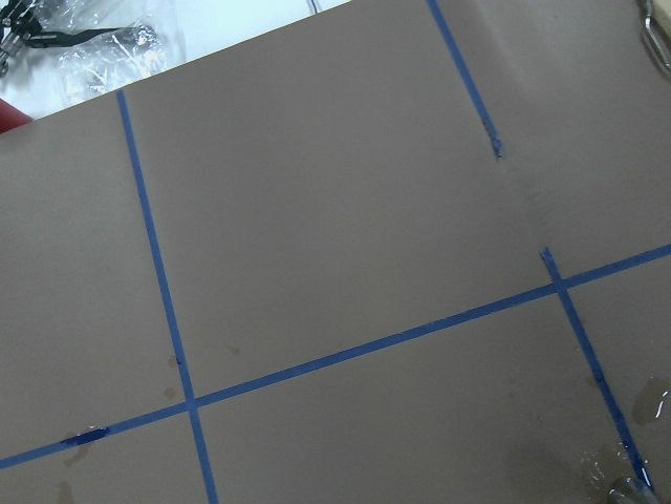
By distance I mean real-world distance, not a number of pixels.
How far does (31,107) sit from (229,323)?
1.590ft

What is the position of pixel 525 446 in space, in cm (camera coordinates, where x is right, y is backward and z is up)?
(18.1, -46.5, -18.3)

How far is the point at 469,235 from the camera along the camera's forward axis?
513 millimetres

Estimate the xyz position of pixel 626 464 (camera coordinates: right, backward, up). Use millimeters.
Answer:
(269, -450, -194)

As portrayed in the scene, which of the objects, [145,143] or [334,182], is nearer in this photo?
[334,182]

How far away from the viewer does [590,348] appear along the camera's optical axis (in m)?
0.475

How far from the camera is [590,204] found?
1.650ft

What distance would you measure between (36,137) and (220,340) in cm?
36.0

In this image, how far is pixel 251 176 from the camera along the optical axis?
0.561 meters

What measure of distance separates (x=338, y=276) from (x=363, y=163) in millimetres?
131

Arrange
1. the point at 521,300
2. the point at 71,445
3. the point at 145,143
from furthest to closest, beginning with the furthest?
the point at 145,143, the point at 71,445, the point at 521,300

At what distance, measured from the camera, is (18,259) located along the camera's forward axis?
0.580 metres

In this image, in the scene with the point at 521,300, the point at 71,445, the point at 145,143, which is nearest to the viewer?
the point at 521,300

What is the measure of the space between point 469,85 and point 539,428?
0.368m

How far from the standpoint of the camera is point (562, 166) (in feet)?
1.689

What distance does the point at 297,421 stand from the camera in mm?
499

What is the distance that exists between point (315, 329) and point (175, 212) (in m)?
0.213

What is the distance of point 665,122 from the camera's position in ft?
1.671

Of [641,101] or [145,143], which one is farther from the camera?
[145,143]

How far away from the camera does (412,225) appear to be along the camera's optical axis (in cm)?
52.4

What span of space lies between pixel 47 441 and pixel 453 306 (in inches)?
18.16

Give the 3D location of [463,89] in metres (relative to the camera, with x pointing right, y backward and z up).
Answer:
(0.144, -0.547, 0.185)

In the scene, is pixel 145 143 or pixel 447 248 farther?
pixel 145 143
